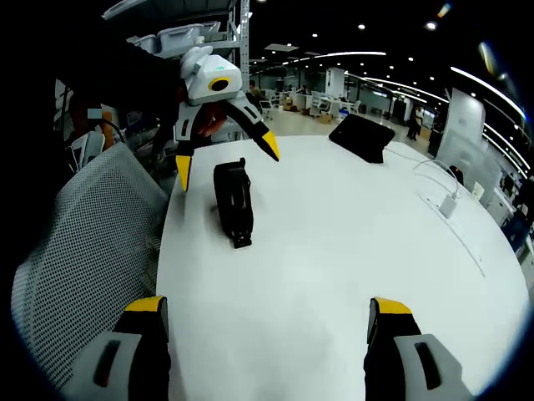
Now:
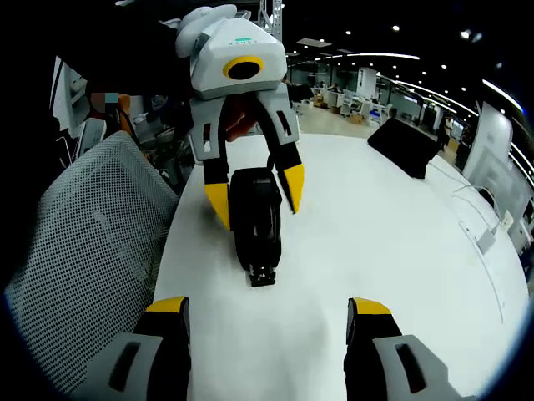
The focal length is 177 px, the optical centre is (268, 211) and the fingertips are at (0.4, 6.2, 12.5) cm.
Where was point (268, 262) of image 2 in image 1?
[244, 227]
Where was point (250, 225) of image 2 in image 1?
[229, 196]
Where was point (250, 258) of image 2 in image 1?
[231, 226]
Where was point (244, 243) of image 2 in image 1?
[227, 216]
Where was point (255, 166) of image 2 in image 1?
[230, 161]
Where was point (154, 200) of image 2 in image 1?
[150, 200]
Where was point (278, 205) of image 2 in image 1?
[247, 184]
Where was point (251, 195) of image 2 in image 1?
[228, 179]
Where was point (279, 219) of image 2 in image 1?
[250, 194]
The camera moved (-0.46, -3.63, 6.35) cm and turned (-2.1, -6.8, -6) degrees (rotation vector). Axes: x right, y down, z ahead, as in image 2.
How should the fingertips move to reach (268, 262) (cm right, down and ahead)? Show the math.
In image 1: (244, 227)
Lens distortion: small
With the camera's turn undone = (244, 227) rotated by (2.1, 6.8, 6) degrees = (264, 219)
Disparity in y = 219 - 262 = -43 px
Pixels from centre = 219 - 211 = 8 px
Depth = (focal length × move down - pixels from centre × move ahead) / disparity = (177 × (-3.63) - 8 × 6.35) / (-43) = (-642.51 - 50.8) / (-43) = -693.31 / (-43) = 16.1 cm
Right of the camera ≈ -0.1 cm
Down from the camera ≈ 4.8 cm
Offset = (right, down, depth) - fingertips = (-0.1, 4.8, 16.1) - (0.4, 6.2, 12.5) = (-0.5, -1.4, 3.6) cm
Between the fingers? no
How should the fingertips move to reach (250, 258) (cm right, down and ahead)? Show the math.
In image 1: (231, 226)
Lens distortion: small
With the camera's turn undone = (231, 226) rotated by (2.1, 6.8, 6) degrees = (252, 216)
Disparity in y = 216 - 258 = -42 px
Pixels from centre = 216 - 211 = 5 px
Depth = (focal length × move down - pixels from centre × move ahead) / disparity = (177 × (-3.63) - 5 × 6.35) / (-42) = (-642.51 - 31.75) / (-42) = -674.26 / (-42) = 16.1 cm
Right of the camera = (x - centre x) × depth / focal length = (250 - 268) × 16.1 / 177 = -1.6 cm
Down from the camera = (y - centre y) × depth / focal length = (258 - 211) × 16.1 / 177 = 4.3 cm
Offset = (right, down, depth) - fingertips = (-1.6, 4.3, 16.1) - (0.4, 6.2, 12.5) = (-2.0, -1.9, 3.6) cm
Between the fingers? no
